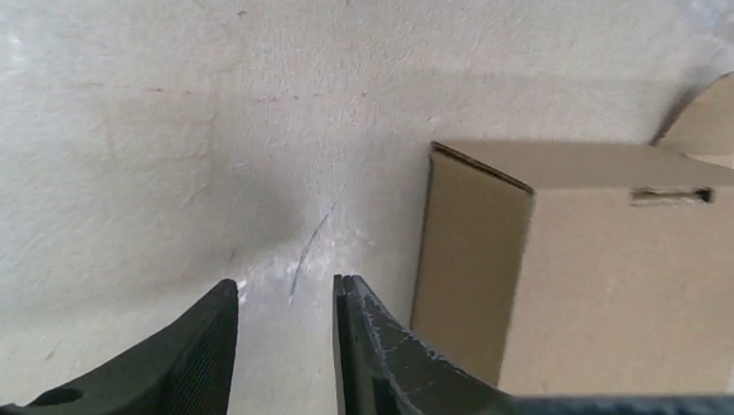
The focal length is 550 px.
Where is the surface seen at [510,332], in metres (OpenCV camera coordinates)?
(0.036, 0.032, 0.145)

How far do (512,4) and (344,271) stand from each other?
0.101 metres

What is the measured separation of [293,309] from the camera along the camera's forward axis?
17.8 centimetres

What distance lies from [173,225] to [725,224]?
0.157 metres

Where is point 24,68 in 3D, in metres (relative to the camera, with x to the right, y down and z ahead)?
(-0.085, -0.035, 0.128)

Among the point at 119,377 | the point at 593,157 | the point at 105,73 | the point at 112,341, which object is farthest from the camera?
the point at 593,157

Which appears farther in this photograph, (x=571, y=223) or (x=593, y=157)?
(x=593, y=157)

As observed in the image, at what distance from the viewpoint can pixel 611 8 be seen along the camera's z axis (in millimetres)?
191

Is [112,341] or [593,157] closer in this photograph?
[112,341]

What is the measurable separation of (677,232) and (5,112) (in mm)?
179

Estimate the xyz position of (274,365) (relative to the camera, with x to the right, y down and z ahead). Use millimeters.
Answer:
(-31, 53, 182)

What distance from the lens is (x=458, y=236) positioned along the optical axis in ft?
0.543

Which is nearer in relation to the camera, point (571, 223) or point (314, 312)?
point (571, 223)

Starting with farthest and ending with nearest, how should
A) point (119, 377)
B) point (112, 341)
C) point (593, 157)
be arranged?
point (593, 157) → point (112, 341) → point (119, 377)

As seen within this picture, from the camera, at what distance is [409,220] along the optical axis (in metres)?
0.185

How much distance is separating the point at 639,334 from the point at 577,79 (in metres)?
0.086

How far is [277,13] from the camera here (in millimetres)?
148

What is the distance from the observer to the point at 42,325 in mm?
148

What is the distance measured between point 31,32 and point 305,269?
0.101 meters

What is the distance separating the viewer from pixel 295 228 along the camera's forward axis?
170mm

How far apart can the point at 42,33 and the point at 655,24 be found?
0.647 feet

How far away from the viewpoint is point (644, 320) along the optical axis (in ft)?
0.536

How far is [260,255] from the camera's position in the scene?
0.168 m
